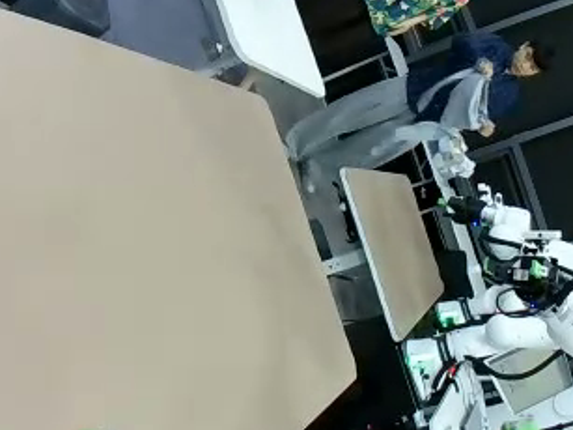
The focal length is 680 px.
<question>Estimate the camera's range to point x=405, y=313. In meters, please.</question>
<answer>~2.29 m</answer>
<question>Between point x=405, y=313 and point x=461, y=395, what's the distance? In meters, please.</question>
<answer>~0.54 m</answer>
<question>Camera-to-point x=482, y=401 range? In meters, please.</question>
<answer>~2.89 m</answer>
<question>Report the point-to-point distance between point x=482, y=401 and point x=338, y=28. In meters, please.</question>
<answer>~1.92 m</answer>
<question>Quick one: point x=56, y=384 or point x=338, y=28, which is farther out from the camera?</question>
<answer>Point x=338, y=28</answer>
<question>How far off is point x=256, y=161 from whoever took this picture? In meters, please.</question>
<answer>~1.19 m</answer>
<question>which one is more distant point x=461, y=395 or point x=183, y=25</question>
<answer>Point x=183, y=25</answer>
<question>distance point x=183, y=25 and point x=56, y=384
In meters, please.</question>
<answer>~2.94 m</answer>
